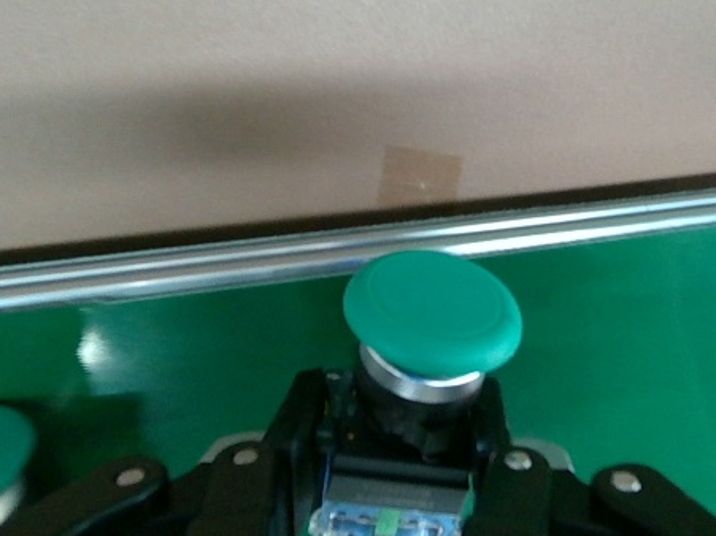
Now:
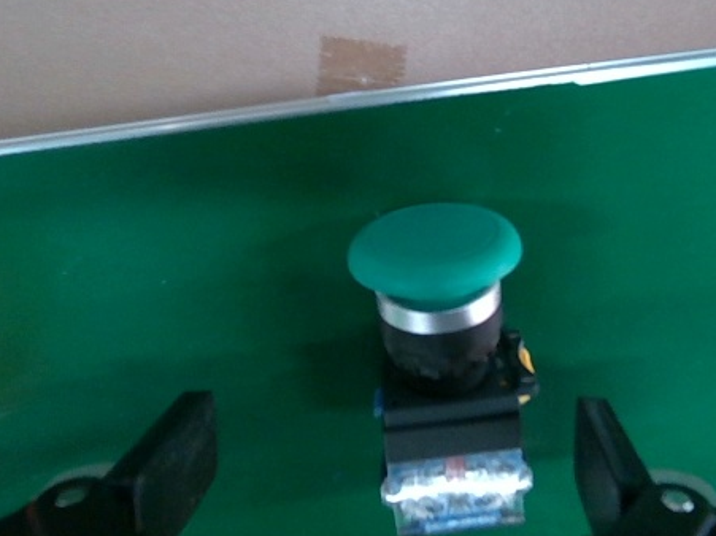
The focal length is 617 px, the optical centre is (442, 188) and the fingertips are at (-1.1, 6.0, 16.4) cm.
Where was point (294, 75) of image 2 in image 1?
[359, 180]
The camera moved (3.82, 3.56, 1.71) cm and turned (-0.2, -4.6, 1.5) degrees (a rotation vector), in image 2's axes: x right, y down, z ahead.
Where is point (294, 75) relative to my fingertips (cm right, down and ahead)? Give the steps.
In image 1: (359, 180)
Lens distortion: small
With the camera's turn undone = (359, 180) rotated by (0.2, 4.6, -1.5) degrees = (409, 179)
Disparity in x = 409 - 294 = 115 px
Pixels from centre = 409 - 442 = -33 px
Depth = (focal length × move right - pixels from centre × move ahead) / disparity = (617 × 3.82 - (-33) × 1.71) / 115 = (2356.94 - (-56.43)) / 115 = 2413.37 / 115 = 21.0 cm
Right of the camera = (x - centre x) × depth / focal length = (294 - 442) × 21.0 / 617 = -5.0 cm
Down from the camera = (y - centre y) × depth / focal length = (75 - 188) × 21.0 / 617 = -3.8 cm
Offset = (right, down, depth) - fingertips = (-5.0, -3.8, 21.0) - (-1.1, 6.0, 16.4) = (-3.9, -9.8, 4.6) cm
Would closing now pinch that exact spot? no
